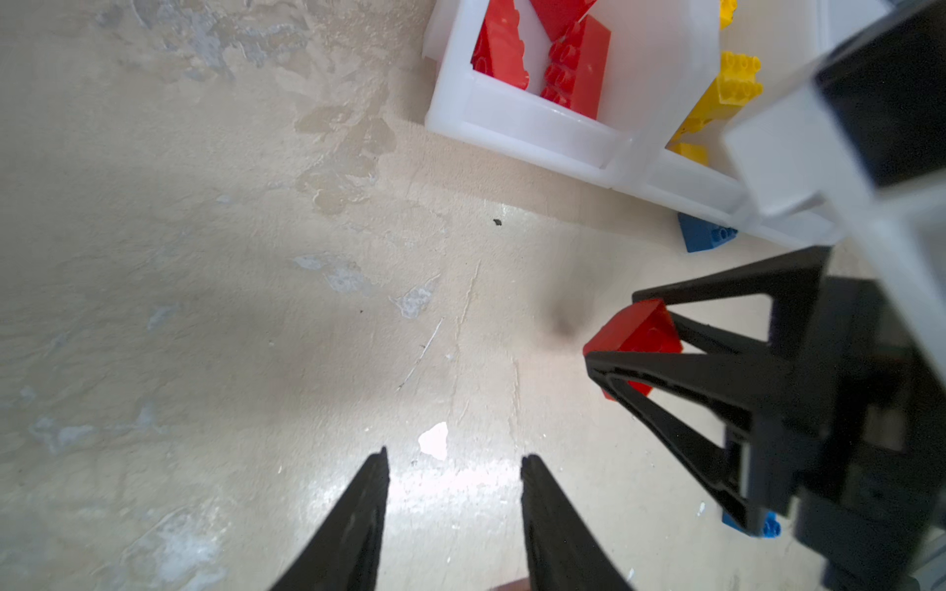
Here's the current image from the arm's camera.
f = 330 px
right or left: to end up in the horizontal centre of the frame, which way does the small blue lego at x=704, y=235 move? left
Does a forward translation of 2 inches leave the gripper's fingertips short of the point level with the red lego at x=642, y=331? Yes
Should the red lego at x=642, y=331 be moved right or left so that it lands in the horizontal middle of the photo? left
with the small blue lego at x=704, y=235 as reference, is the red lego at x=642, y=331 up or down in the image down
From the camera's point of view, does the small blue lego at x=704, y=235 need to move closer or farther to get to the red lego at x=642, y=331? closer
